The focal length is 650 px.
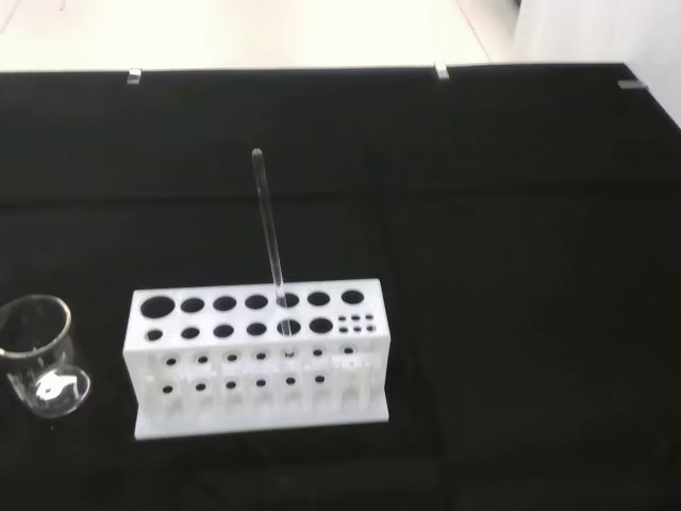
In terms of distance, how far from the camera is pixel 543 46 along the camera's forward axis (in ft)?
5.623

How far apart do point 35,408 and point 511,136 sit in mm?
710

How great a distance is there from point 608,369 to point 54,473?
1.731ft

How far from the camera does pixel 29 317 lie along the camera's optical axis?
0.578 meters

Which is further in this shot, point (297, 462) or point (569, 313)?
point (569, 313)

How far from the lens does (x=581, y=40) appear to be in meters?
1.442

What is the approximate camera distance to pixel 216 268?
741mm

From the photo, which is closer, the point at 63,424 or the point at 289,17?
the point at 63,424

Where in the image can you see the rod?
(268, 229)

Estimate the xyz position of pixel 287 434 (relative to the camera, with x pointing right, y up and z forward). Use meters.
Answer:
(-0.050, -0.163, 0.595)

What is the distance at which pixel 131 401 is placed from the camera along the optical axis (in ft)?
2.015

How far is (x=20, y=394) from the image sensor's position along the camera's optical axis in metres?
0.576

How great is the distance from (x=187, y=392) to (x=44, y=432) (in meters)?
0.133

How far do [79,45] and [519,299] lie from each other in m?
2.351

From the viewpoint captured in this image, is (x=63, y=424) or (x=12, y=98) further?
(x=12, y=98)

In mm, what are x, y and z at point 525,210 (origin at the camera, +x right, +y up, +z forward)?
(233, 59, 836)

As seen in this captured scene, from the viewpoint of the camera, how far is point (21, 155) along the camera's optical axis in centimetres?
87.9

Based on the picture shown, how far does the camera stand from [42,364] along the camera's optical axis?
55.1 cm
